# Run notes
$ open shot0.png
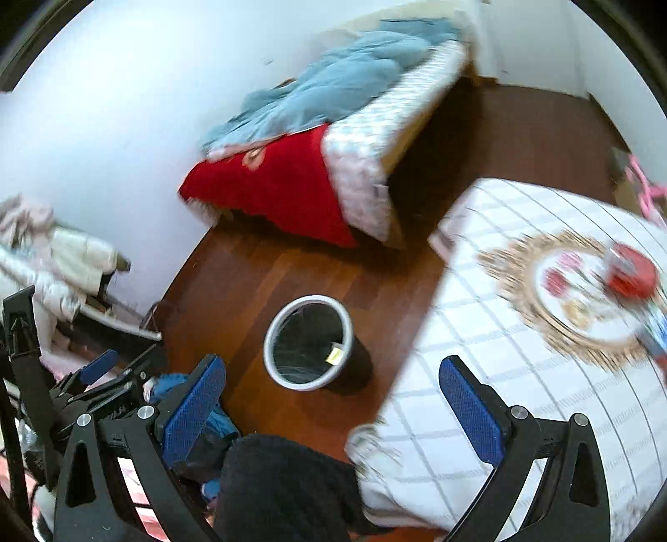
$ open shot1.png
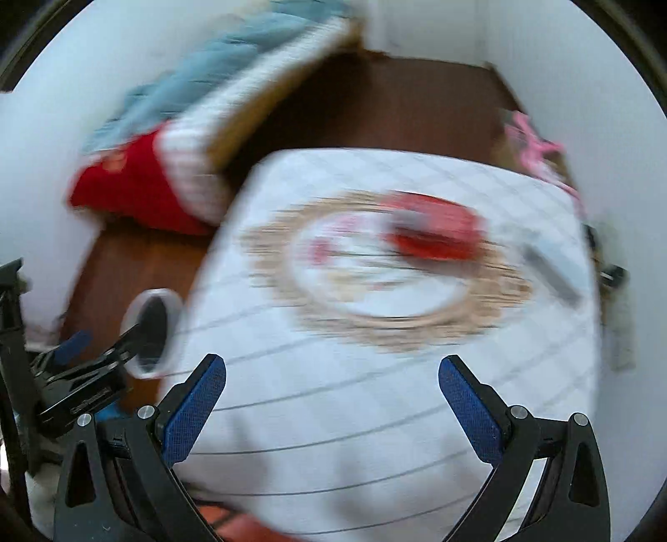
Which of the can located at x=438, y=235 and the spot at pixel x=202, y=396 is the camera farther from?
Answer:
can located at x=438, y=235
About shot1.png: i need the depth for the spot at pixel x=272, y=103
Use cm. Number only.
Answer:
81.7
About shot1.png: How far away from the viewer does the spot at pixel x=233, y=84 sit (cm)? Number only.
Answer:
67.0
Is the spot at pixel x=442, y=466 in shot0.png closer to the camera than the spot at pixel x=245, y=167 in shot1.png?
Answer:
yes
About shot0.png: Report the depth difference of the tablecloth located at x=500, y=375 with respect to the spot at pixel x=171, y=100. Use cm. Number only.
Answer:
-95.5
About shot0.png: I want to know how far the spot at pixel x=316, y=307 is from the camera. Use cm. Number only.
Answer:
68.7
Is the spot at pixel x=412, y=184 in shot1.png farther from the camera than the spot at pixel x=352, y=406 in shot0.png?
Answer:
no
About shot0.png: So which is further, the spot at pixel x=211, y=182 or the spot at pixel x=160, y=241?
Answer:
spot at pixel x=160, y=241
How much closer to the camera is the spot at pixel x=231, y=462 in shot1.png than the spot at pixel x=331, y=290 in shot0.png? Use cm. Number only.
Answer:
77.9
